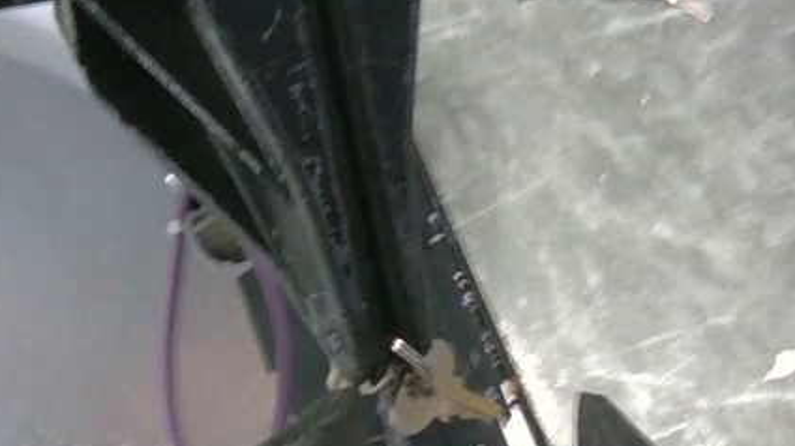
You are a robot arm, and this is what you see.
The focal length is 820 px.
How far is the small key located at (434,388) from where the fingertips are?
About 1 centimetre.
